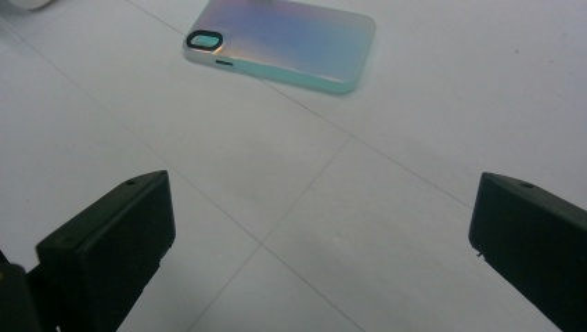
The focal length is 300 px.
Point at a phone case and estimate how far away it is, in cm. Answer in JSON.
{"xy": [283, 40], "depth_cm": 23.4}
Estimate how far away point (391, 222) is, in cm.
17.7
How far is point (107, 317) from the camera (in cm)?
6.2
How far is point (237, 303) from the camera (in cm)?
16.7
